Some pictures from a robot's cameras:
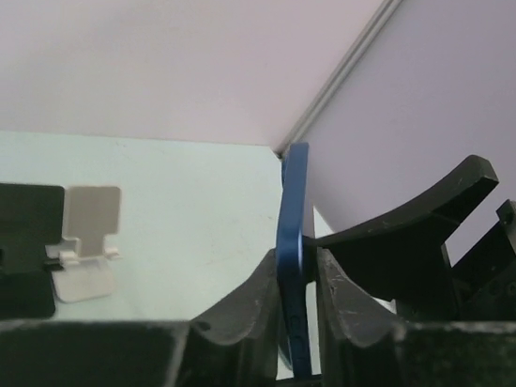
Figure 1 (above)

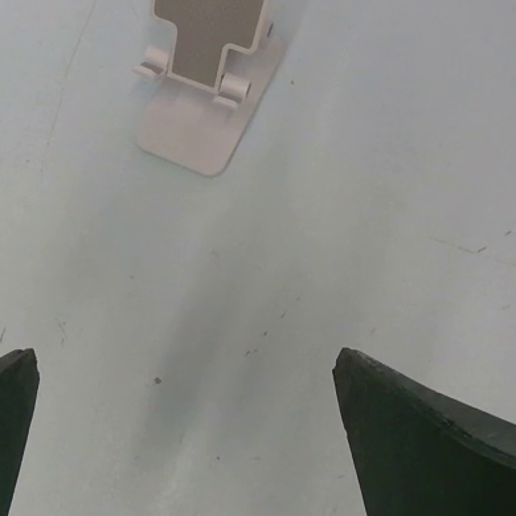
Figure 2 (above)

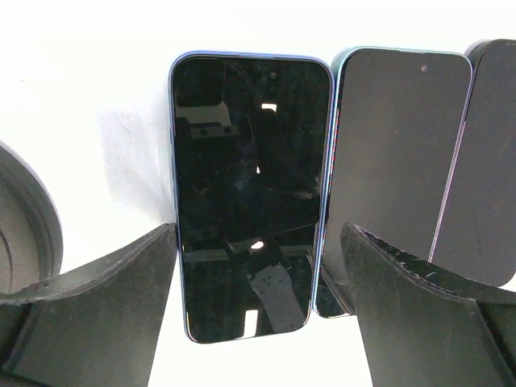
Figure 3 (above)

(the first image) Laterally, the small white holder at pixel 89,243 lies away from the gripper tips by 26 cm left.
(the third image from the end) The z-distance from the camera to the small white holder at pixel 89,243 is 45 cm.
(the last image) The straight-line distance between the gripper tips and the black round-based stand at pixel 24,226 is 10 cm.
